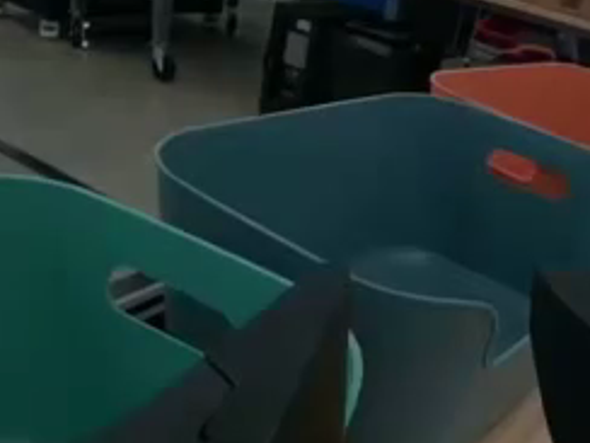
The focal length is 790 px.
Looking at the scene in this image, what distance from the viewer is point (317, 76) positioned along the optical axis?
322.1 cm

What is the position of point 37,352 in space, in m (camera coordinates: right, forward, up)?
(-0.104, 0.336, -0.053)

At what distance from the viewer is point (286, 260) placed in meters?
0.303

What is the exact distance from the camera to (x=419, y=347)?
290mm

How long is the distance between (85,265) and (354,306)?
0.108 m

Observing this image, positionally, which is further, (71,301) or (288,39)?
(288,39)

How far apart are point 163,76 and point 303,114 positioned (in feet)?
11.059

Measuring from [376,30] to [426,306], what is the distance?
2.860 meters

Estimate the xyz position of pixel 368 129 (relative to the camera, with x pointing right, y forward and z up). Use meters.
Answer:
(0.049, 0.511, 0.061)

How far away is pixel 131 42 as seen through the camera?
13.739 feet

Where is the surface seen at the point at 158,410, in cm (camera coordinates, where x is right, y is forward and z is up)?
(-1.1, 6.8, -1.6)

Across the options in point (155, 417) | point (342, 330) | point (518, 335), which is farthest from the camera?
point (518, 335)

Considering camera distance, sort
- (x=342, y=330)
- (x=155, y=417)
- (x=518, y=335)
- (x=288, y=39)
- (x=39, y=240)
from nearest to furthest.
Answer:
(x=155, y=417)
(x=342, y=330)
(x=39, y=240)
(x=518, y=335)
(x=288, y=39)

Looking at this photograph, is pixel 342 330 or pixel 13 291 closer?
pixel 342 330

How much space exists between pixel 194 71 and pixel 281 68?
795mm

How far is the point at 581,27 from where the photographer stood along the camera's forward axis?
2556 millimetres

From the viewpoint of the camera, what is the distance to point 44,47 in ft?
12.629

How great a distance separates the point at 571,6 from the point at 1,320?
2.667m

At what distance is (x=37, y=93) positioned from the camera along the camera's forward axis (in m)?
3.282

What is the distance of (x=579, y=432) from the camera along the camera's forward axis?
86mm

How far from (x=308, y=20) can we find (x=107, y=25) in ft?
4.360

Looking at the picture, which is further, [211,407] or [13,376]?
[13,376]

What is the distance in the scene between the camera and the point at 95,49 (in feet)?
12.959
